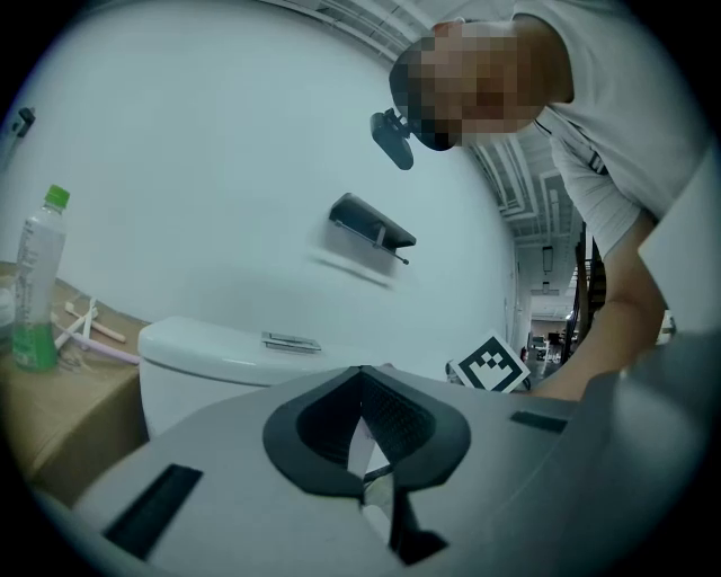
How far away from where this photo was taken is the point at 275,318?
0.384 meters

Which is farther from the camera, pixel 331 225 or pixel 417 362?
pixel 417 362

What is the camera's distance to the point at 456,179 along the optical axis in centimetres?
99.1

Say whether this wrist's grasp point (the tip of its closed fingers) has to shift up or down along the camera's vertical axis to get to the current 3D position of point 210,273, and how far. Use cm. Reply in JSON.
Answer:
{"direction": "up", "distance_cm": 8.6}

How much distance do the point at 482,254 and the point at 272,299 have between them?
1497mm

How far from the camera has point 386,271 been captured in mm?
589

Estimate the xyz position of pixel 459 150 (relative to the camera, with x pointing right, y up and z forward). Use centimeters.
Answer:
(85.8, 119.4, 110.9)

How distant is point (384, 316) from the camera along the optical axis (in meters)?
0.580

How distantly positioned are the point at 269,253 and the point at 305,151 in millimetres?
333

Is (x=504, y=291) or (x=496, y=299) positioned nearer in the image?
(x=496, y=299)

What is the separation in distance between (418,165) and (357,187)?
1.530ft

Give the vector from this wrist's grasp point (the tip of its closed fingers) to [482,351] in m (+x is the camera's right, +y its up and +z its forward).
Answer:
(0.124, -0.015, 0.044)

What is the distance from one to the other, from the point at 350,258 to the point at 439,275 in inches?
19.88

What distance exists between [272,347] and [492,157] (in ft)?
8.463

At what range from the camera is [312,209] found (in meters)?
0.438

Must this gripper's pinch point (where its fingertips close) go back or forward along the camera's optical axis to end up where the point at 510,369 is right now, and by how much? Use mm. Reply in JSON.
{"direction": "forward", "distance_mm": 21}

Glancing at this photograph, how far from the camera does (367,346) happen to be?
537mm

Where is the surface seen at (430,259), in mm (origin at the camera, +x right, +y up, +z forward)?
(328, 131, 747)

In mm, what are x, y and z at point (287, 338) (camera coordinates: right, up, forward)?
(-107, -75, 236)

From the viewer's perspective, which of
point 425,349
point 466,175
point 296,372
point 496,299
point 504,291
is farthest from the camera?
point 504,291

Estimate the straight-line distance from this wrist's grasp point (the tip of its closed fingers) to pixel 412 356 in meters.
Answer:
0.645

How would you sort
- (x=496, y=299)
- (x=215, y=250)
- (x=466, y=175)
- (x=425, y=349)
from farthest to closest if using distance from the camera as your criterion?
1. (x=496, y=299)
2. (x=466, y=175)
3. (x=425, y=349)
4. (x=215, y=250)

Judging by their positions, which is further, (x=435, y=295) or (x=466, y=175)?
(x=466, y=175)

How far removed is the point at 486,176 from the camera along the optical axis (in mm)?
1581

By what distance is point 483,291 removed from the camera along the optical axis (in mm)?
1192

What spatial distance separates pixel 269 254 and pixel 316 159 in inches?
12.86

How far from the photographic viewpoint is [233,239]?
33.1 centimetres
